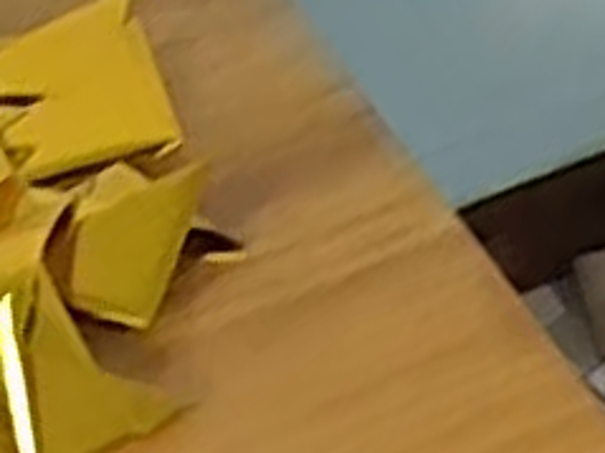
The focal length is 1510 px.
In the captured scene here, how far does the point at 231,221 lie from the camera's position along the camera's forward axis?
60.9 cm

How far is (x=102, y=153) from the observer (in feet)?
2.121

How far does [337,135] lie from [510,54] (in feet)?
1.560

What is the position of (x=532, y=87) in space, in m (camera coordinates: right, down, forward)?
(0.170, -0.103, 1.114)

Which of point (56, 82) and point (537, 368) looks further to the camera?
point (56, 82)

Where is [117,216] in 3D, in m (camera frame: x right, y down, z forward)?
(-0.070, -0.004, 0.579)

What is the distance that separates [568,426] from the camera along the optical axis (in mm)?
510

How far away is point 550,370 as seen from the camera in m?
0.529

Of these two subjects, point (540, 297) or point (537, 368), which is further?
point (540, 297)

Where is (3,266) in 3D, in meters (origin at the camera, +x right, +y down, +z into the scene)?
(-0.109, 0.015, 0.560)

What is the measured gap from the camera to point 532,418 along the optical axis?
1.687 ft

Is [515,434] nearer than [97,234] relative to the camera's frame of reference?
Yes

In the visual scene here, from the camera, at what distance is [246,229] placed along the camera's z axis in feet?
1.976

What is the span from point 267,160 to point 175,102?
47 millimetres

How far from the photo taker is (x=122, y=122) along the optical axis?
65.1 cm

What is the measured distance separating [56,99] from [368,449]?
0.228 meters

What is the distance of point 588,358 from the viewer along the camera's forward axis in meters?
1.092

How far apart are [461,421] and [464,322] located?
4.5cm

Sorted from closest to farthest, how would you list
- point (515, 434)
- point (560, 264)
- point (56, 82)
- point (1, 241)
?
1. point (515, 434)
2. point (1, 241)
3. point (56, 82)
4. point (560, 264)

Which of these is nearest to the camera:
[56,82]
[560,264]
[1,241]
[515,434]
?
[515,434]

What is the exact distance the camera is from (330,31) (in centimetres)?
108.2

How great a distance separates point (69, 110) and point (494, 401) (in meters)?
0.238

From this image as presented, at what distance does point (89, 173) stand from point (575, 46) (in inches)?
23.24
